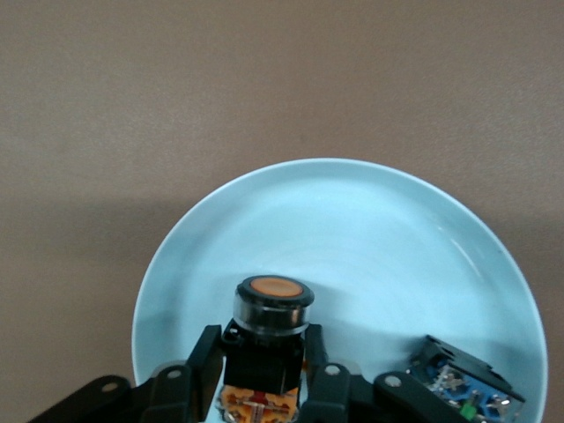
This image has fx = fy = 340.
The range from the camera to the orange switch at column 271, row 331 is 136 mm.
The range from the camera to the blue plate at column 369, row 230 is 159 mm.
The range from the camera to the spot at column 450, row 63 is 152 mm.
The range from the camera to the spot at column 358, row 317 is 164 mm.
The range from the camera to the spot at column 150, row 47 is 173 mm.
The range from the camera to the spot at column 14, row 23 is 184 mm.
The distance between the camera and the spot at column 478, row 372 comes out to 138 mm.
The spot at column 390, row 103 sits 157 mm from the camera.
